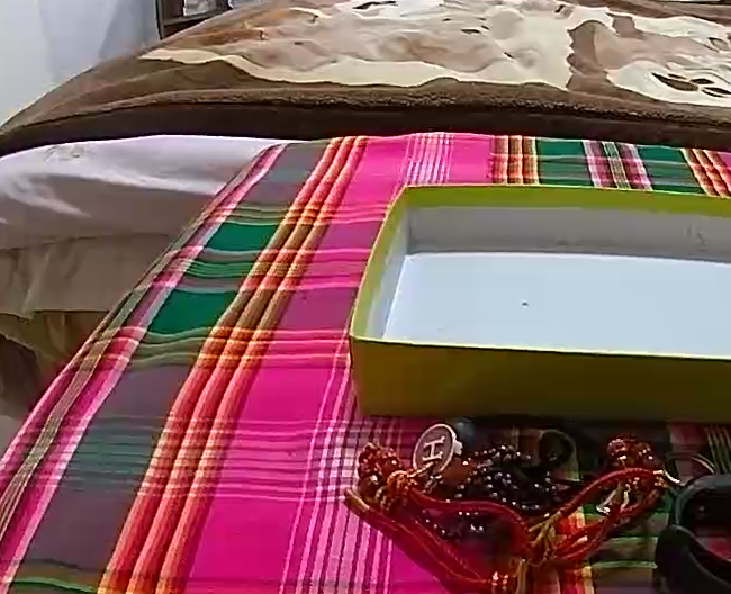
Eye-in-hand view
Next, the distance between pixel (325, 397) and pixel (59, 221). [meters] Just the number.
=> 0.517
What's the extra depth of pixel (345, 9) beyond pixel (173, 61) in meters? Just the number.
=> 0.652
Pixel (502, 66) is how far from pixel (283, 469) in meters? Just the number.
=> 0.838
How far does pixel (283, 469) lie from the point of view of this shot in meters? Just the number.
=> 0.240
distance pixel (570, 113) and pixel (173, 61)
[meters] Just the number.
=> 0.573
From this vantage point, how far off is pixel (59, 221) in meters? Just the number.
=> 0.669
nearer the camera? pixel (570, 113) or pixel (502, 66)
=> pixel (570, 113)
